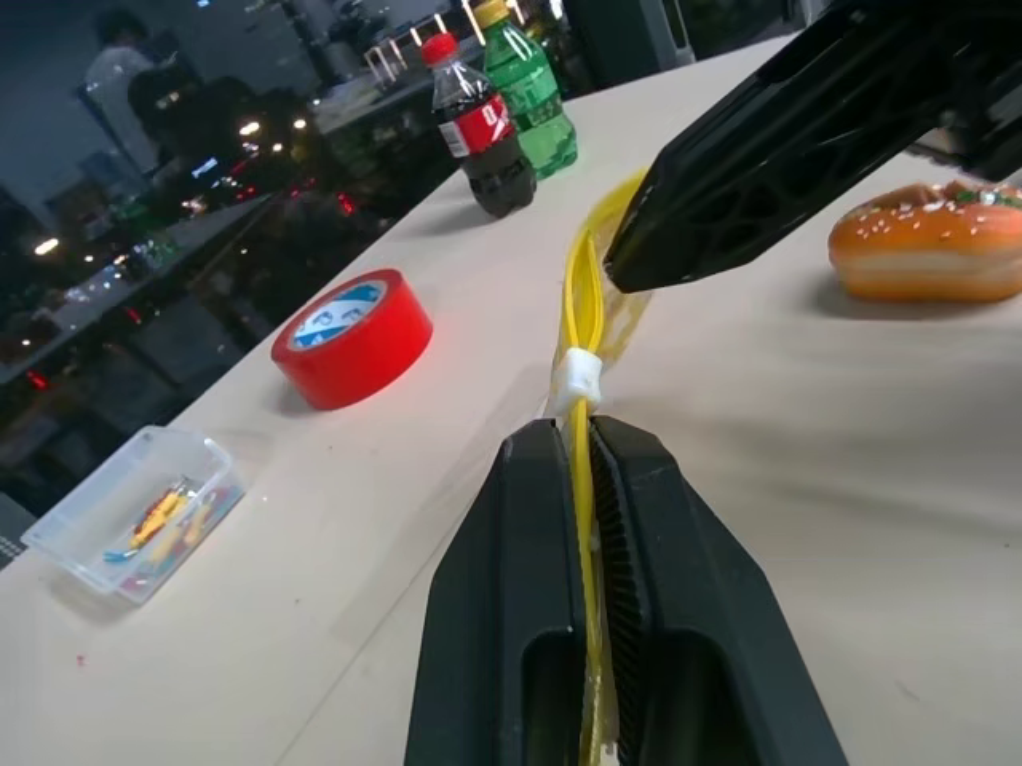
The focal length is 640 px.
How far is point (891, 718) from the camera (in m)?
0.16
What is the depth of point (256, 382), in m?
0.55
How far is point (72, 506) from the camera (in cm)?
43.6
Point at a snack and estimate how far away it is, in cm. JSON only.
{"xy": [920, 243], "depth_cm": 25.2}
